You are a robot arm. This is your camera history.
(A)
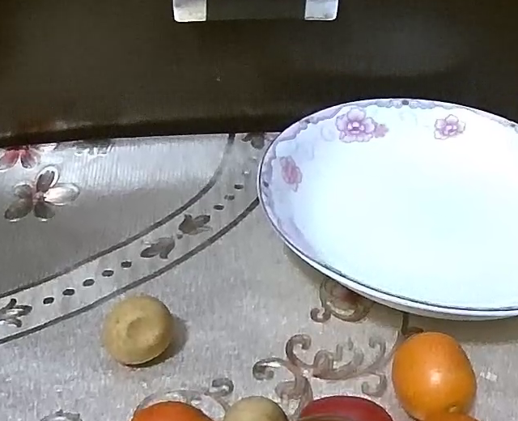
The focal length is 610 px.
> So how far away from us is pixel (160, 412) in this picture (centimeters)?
18.3 centimetres
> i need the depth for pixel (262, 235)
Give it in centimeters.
30.1 centimetres
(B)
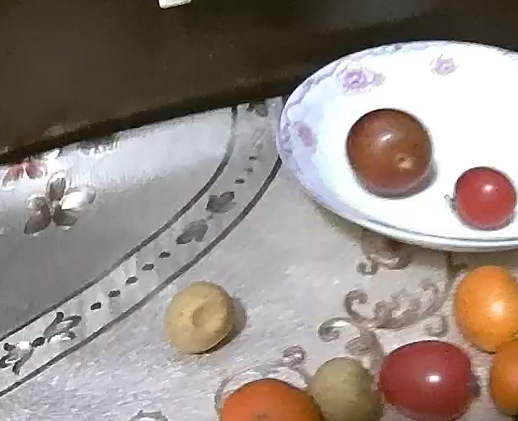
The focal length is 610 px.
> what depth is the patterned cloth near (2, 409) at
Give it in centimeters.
22.4 centimetres
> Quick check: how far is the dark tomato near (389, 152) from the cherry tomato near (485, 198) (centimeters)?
4.8 centimetres
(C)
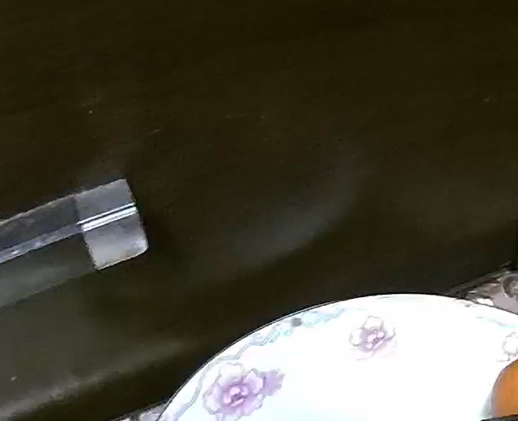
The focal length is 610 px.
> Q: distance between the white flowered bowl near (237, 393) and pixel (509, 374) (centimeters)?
9.8 centimetres
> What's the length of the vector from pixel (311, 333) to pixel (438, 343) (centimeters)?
4.9 centimetres
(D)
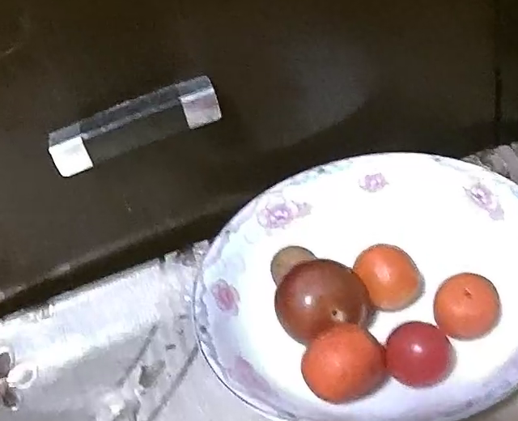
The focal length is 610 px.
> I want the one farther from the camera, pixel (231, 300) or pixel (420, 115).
pixel (420, 115)
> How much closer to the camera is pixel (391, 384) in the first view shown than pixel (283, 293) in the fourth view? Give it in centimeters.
4.0 centimetres
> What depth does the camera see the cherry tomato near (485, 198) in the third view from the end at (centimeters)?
25.2 centimetres
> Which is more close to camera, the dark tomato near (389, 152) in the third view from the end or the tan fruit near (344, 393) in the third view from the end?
the tan fruit
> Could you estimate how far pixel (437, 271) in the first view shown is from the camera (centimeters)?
27.0 centimetres
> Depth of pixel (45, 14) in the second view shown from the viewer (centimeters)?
31.0 centimetres
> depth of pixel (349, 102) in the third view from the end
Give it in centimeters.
33.9 centimetres
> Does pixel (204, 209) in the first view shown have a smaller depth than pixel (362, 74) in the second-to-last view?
no
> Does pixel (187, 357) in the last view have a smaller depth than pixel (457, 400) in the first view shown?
no
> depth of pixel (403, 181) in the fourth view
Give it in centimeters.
33.3 centimetres
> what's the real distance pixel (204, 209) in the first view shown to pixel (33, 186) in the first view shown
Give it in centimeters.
10.3 centimetres
